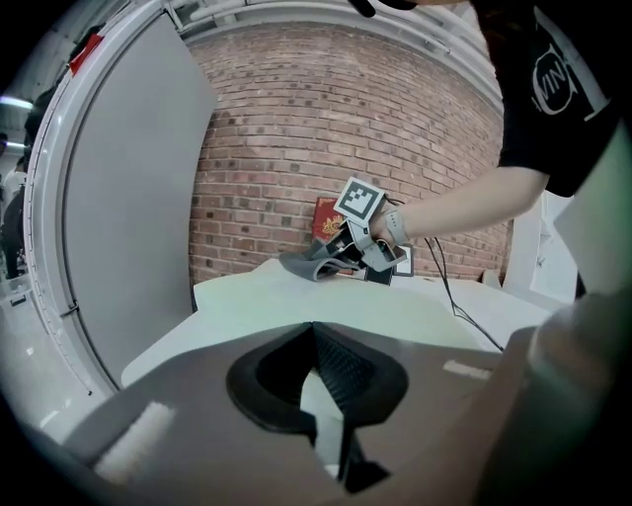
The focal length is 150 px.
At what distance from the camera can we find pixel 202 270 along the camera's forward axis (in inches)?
25.39

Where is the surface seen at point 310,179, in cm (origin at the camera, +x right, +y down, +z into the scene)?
(-1.5, -30.9, 60.7)

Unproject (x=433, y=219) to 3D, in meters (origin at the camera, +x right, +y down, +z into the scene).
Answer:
(0.186, -0.048, 0.194)

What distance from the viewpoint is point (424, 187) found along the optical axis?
0.629m

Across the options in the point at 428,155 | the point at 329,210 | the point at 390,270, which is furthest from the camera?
the point at 428,155

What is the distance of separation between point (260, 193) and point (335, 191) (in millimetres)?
327

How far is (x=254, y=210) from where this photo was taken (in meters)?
0.616

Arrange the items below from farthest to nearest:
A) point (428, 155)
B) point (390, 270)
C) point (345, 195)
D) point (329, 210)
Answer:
point (428, 155) → point (329, 210) → point (390, 270) → point (345, 195)

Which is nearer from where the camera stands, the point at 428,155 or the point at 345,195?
the point at 345,195

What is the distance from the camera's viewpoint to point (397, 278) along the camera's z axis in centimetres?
60.0

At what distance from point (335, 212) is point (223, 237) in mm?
510

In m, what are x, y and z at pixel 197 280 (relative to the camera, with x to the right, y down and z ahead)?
(-0.600, 0.153, 0.651)

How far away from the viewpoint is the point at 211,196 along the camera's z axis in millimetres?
595

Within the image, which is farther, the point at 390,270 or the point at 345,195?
the point at 390,270

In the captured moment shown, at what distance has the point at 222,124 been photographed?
0.539 meters

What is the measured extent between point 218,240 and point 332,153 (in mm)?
654

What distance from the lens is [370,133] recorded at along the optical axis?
0.581m

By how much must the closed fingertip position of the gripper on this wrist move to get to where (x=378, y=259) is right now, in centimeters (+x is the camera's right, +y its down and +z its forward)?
(10.7, -3.8, 14.2)

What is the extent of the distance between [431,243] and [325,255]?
28.02 inches

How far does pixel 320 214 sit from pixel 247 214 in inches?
12.84

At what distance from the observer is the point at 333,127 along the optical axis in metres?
0.571

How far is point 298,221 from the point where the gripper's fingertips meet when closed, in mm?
557

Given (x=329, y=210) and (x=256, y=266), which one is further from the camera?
(x=256, y=266)

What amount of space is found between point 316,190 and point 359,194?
422 mm

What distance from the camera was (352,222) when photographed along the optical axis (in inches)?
9.59

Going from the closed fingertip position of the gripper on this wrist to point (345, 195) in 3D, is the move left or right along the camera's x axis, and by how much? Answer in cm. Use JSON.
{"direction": "right", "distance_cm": 4.6}
